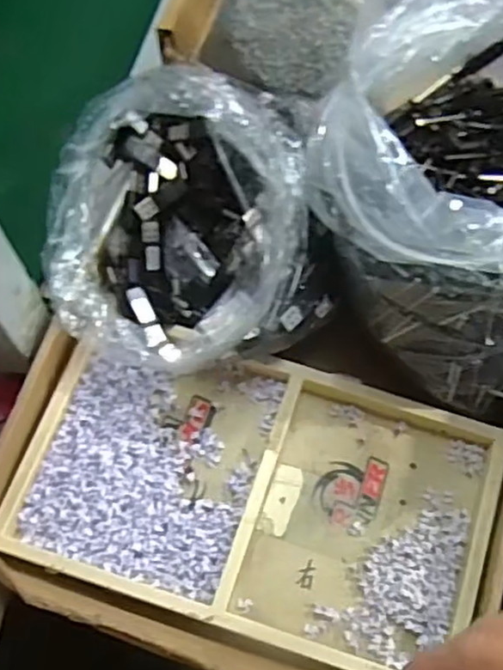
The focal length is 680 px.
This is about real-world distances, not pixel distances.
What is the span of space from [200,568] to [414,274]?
0.787ft

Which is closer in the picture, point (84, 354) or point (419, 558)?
point (419, 558)

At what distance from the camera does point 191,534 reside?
0.459m

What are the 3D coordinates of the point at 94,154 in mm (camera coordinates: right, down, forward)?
(-110, -124, 498)

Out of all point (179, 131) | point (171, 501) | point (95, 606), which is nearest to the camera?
point (95, 606)

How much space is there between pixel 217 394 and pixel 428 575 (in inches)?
7.96

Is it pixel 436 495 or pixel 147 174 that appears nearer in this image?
pixel 436 495

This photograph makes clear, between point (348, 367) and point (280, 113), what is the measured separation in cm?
19.4

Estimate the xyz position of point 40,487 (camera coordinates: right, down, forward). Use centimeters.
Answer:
(-14.7, 10.7, 46.7)

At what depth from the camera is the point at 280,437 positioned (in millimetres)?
482

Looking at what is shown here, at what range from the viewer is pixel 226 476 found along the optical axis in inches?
19.06

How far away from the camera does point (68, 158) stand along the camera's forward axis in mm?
491

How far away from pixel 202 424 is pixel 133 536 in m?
0.096

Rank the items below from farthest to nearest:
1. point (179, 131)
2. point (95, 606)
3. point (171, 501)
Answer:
point (179, 131)
point (171, 501)
point (95, 606)

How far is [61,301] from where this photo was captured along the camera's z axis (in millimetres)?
476

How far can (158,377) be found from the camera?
51.2 centimetres

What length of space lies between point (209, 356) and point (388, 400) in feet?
0.448

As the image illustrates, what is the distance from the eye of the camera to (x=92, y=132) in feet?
1.614

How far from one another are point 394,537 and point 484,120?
0.312 m

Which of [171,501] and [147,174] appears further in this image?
[147,174]

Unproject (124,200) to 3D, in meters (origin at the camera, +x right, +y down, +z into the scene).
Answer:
(-0.095, -0.098, 0.528)

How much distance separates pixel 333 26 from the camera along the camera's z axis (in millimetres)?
558

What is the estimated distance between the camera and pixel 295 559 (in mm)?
460
